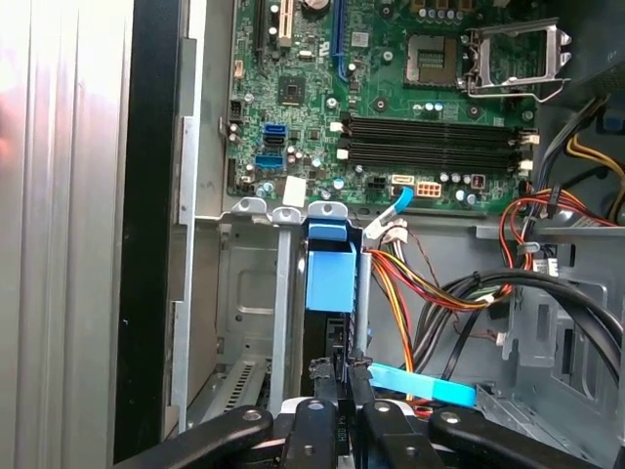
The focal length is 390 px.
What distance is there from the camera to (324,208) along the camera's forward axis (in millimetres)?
170

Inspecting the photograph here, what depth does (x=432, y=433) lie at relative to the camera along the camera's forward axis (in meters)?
0.106

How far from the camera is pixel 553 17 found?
0.991 ft

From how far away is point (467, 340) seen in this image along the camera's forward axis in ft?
1.072

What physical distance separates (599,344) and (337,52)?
0.264 metres

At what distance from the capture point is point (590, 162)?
0.318 m

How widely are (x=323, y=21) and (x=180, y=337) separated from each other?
272 millimetres

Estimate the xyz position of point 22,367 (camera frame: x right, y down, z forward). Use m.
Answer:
(-0.250, 0.111, 0.329)

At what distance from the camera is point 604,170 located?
31.8cm

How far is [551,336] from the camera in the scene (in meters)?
0.271

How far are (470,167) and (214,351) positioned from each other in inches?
9.86

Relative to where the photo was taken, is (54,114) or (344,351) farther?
(54,114)

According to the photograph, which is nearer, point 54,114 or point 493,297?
point 493,297

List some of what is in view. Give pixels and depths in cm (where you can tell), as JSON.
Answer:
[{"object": "board", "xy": [410, 98], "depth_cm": 31.1}, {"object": "flat blue cable", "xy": [430, 393]}]

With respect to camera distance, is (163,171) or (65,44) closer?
(163,171)

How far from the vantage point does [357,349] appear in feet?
0.580

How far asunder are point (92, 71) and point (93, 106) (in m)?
0.030

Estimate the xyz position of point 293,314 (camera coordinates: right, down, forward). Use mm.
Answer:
(-9, 35, 181)
